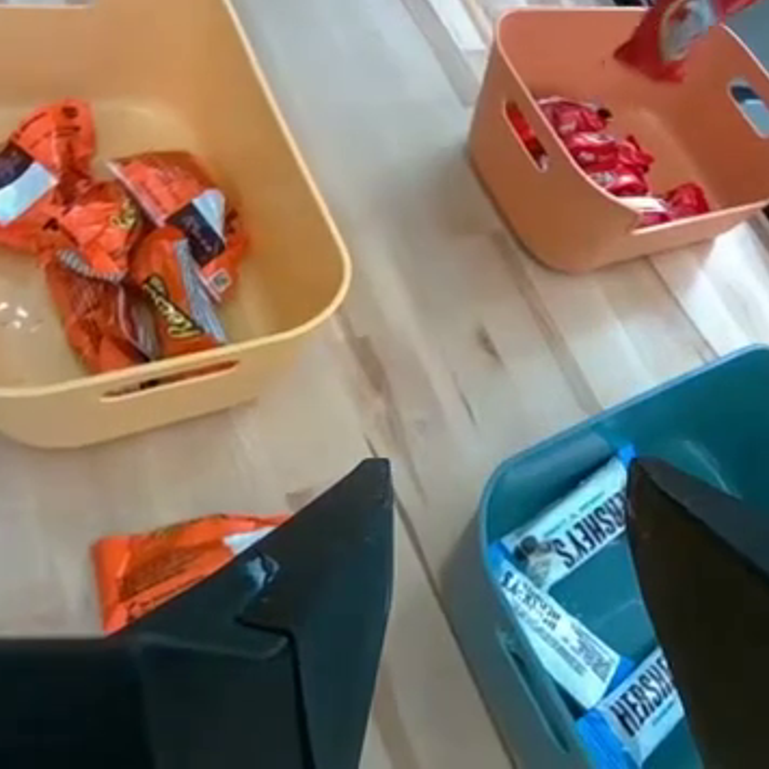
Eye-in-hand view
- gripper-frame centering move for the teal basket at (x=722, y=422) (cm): 12.4 to the right, 9.5 down
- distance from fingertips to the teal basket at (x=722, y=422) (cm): 28.4
